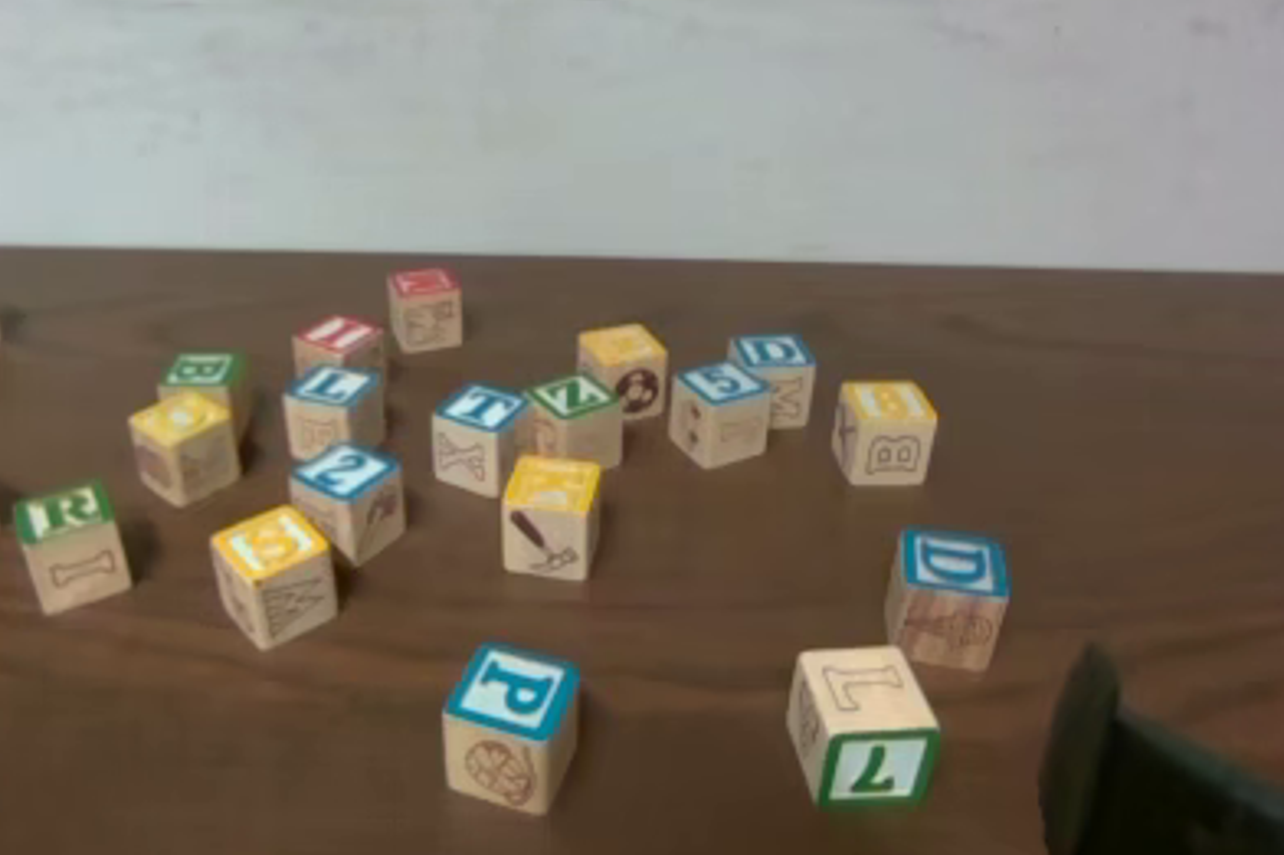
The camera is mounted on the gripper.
**Question:** Turn this picture upside down. Is the block located at <509, 715> then on the left or right of the yellow-faced cube located at <270, 551>?
(a) right
(b) left
**Answer:** (b) left

**Question:** Sliding the block located at <509, 715> straight sideways in the image until it meets the yellow-faced cube located at <270, 551>, which direction would it travel: right or left?
(a) left
(b) right
**Answer:** (a) left

